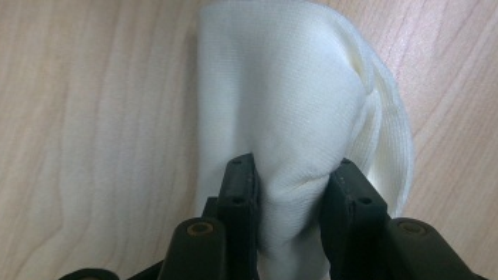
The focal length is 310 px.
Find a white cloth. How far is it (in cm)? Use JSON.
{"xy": [300, 103], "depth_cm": 8.4}
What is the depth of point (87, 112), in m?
0.12
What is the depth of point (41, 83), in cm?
12.4
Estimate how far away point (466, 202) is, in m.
0.13
